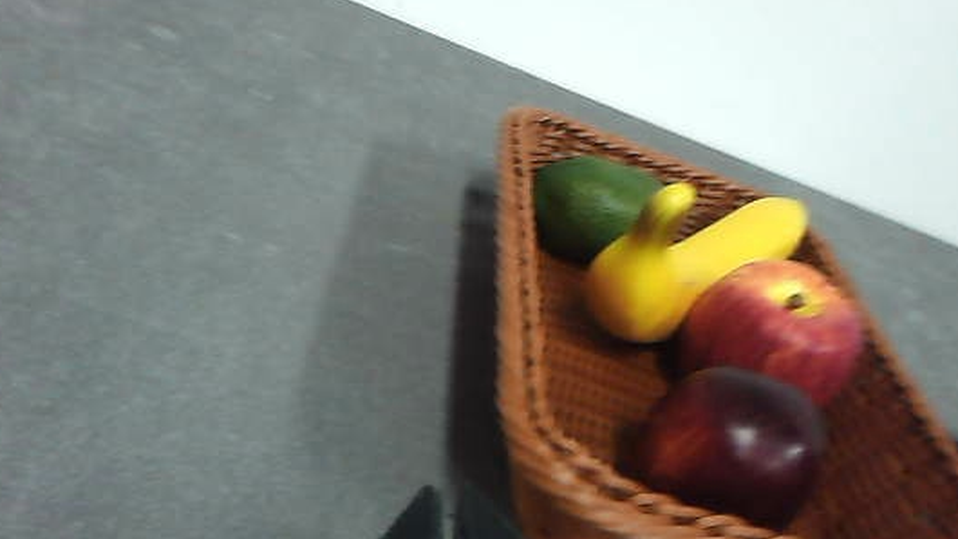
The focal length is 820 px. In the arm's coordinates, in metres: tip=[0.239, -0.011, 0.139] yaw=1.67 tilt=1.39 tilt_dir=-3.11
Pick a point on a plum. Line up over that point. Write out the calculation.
Plum: pixel (734, 444)
Going straight down, the gripper lands: below the picture
Gap right in the picture ≈ 0.125 m
Gap up in the picture ≈ 0.128 m
Picture right, in the arm's axes = (cos(yaw), sin(yaw)) = (cos(1.67), sin(1.67)) = (-0.099, 0.995)
Picture up, in the arm's axes = (-sin(yaw), cos(yaw)) = (-0.995, -0.099)
Move = gap right × picture right + gap up × picture up = 0.125 × (-0.099, 0.995) + 0.128 × (-0.995, -0.099) = (-0.140, 0.112) m
Goal = tip + move = (0.239, -0.011) + (-0.140, 0.112) = (0.099, 0.101) m
Distance to move = √((-0.140)² + 0.112²) = 0.179 m
Lined up before the move (within 0.02 m)? 0.179 ≥ 0.02, so no
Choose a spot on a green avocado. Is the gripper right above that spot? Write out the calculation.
Green avocado: pixel (590, 203)
Going straight down, the gripper lands: below the picture
Gap right in the picture ≈ 0.097 m
Gap up in the picture ≈ 0.301 m
Picture right, in the arm's axes = (cos(yaw), sin(yaw)) = (cos(1.67), sin(1.67)) = (-0.099, 0.995)
Picture up, in the arm's axes = (-sin(yaw), cos(yaw)) = (-0.995, -0.099)
Move = gap right × picture right + gap up × picture up = 0.097 × (-0.099, 0.995) + 0.301 × (-0.995, -0.099) = (-0.309, 0.067) m
Goal = tip + move = (0.239, -0.011) + (-0.309, 0.067) = (-0.070, 0.056) m
Distance to move = √((-0.309)² + 0.067²) = 0.316 m
Lined up (within 0.02 m)? 0.316 ≥ 0.02, so no
